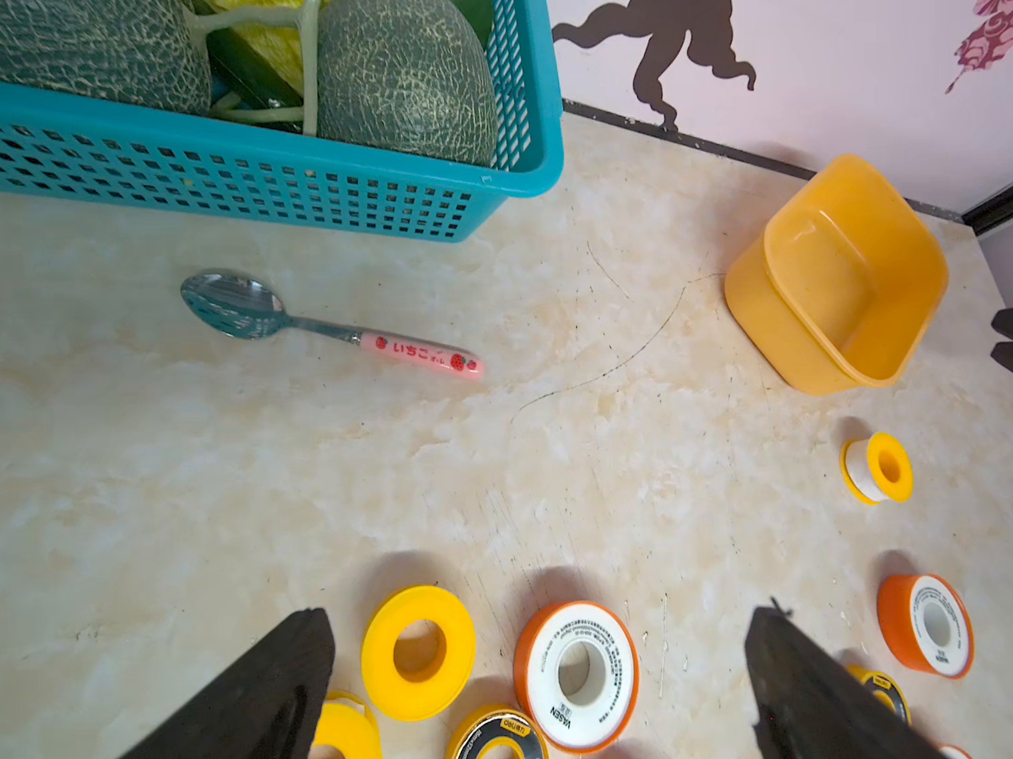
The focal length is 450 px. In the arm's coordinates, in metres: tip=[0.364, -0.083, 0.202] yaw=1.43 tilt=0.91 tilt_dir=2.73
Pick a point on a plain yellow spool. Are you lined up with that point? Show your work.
Plain yellow spool: pixel (410, 695)
Spot straight below the gripper: (427, 606)
Offset right in the image: about -0.006 m
Offset up in the image: about -0.038 m
Image right, in the arm's axes = (cos(yaw), sin(yaw)) = (cos(1.43), sin(1.43)) = (0.140, 0.990)
Image up, in the arm's axes = (-sin(yaw), cos(yaw)) = (-0.990, 0.140)
Move = offset right * image right + offset up * image up = -0.006 * (0.140, 0.990) + (-0.038) * (-0.990, 0.140) = (0.037, -0.011) m
Target = tip + move = (0.364, -0.083) + (0.037, -0.011) = (0.401, -0.094) m
Length of the move = sqrt(0.037^2 + (-0.011)^2) = 0.039 m
Lined up (within 0.02 m)? 0.039 >= 0.02, so no
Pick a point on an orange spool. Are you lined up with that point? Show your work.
Orange spool: pixel (925, 626)
Spot straight below the gripper: (427, 606)
Offset right in the image: about 0.397 m
Offset up in the image: about -0.021 m
Image right, in the arm's axes = (cos(yaw), sin(yaw)) = (cos(1.43), sin(1.43)) = (0.140, 0.990)
Image up, in the arm's axes = (-sin(yaw), cos(yaw)) = (-0.990, 0.140)
Move = offset right * image right + offset up * image up = 0.397 * (0.140, 0.990) + (-0.021) * (-0.990, 0.140) = (0.076, 0.390) m
Target = tip + move = (0.364, -0.083) + (0.076, 0.390) = (0.440, 0.307) m
Length of the move = sqrt(0.076^2 + 0.390^2) = 0.397 m
Lined up (within 0.02 m)? 0.397 >= 0.02, so no
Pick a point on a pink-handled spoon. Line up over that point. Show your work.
Pink-handled spoon: pixel (237, 304)
Spot straight below the gripper: (427, 606)
Offset right in the image: about -0.120 m
Offset up in the image: about 0.148 m
Image right, in the arm's axes = (cos(yaw), sin(yaw)) = (cos(1.43), sin(1.43)) = (0.140, 0.990)
Image up, in the arm's axes = (-sin(yaw), cos(yaw)) = (-0.990, 0.140)
Move = offset right * image right + offset up * image up = -0.120 * (0.140, 0.990) + 0.148 * (-0.990, 0.140) = (-0.163, -0.098) m
Target = tip + move = (0.364, -0.083) + (-0.163, -0.098) = (0.201, -0.181) m
Length of the move = sqrt((-0.163)^2 + (-0.098)^2) = 0.190 m
Lined up to begin with (within 0.02 m)? 0.190 >= 0.02, so no
